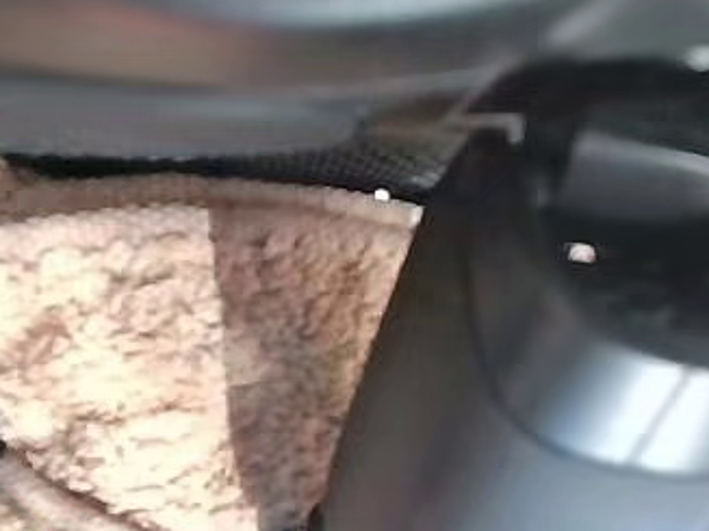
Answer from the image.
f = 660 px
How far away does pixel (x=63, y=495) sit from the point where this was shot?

86 mm

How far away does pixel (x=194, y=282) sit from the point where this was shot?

88 mm

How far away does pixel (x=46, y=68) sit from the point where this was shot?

59 mm

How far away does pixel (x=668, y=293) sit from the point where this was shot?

56 mm

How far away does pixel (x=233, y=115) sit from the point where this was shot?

65 mm

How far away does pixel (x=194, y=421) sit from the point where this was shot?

90 mm

